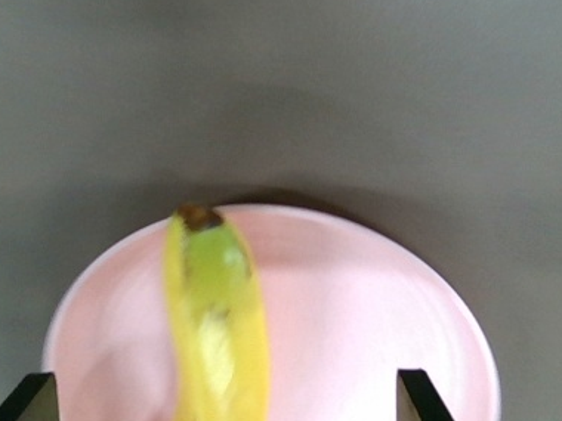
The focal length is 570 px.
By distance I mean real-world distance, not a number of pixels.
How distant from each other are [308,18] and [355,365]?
0.151 meters

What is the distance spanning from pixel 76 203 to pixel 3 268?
0.173 feet

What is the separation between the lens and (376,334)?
9.84 inches

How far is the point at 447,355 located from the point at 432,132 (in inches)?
3.75

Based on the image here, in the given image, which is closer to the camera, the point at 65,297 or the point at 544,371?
the point at 65,297

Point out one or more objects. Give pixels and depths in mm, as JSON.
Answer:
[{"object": "banana", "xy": [213, 377], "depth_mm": 211}, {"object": "pink plate", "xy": [380, 362], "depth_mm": 257}]

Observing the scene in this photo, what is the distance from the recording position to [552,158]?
0.722ft

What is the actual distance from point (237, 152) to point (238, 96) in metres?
0.023

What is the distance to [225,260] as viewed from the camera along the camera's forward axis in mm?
193

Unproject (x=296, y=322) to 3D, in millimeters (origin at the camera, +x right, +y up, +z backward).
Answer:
(6, -48, -251)

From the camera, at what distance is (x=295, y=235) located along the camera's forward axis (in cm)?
22.5

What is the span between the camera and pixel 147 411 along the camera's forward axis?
27.8cm

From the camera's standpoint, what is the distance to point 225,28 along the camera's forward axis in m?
0.208

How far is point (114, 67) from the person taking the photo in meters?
0.217

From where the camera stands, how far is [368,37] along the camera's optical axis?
20.6 cm

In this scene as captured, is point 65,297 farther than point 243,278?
Yes

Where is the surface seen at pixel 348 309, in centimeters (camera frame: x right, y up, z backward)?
(2.8, -4.1, -24.6)
